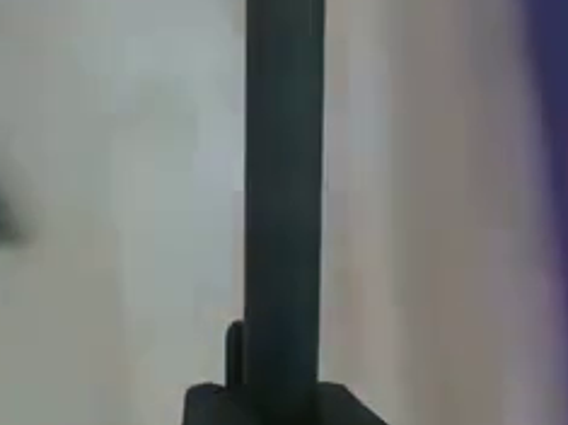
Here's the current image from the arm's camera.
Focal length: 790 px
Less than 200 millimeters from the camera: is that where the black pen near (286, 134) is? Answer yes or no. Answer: yes
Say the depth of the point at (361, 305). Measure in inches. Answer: 9.9 inches
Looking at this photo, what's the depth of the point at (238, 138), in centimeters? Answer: 23.8 centimeters
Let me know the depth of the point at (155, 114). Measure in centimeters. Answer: 23.0 centimeters
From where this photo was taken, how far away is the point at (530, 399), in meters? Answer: 0.270 meters
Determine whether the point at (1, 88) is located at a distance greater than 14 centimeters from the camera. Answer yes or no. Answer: yes
